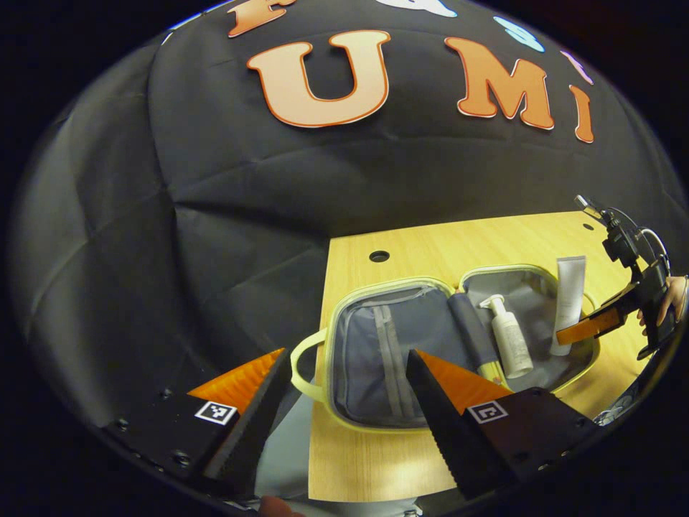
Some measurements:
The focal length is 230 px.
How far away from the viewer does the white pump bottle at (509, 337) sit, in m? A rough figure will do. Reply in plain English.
The range from the camera to the white pump bottle at (509, 337) is 0.30 metres.
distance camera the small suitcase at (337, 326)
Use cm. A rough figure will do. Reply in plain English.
Looking through the camera, the small suitcase at (337, 326) is about 40 centimetres away.
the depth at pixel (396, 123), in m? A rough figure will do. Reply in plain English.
Seen from the camera, pixel (396, 123) lies at a depth of 0.46 metres.
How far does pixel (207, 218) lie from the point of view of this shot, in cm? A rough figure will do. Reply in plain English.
The z-distance from the camera to pixel (207, 218) is 59 centimetres.
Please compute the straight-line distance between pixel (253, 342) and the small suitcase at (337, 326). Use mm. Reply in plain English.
As the crow flies, pixel (253, 342) to the small suitcase at (337, 326) is 564 millimetres.
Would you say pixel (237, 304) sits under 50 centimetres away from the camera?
no
